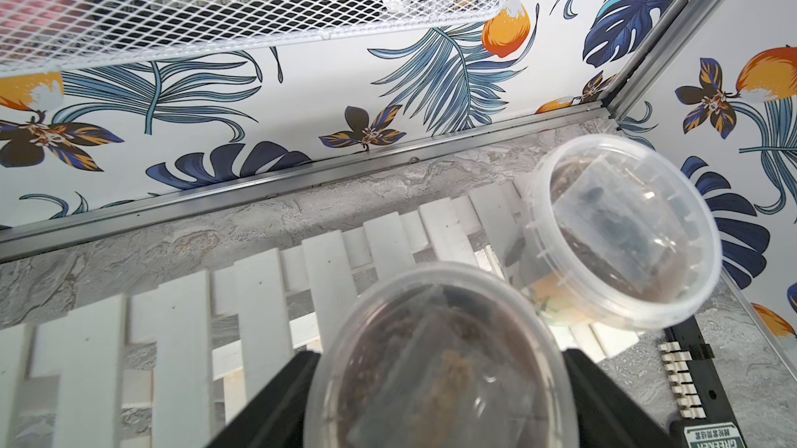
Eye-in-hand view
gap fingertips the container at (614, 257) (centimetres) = 6.9
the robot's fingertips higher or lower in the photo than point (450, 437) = higher
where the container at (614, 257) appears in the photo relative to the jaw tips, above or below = above
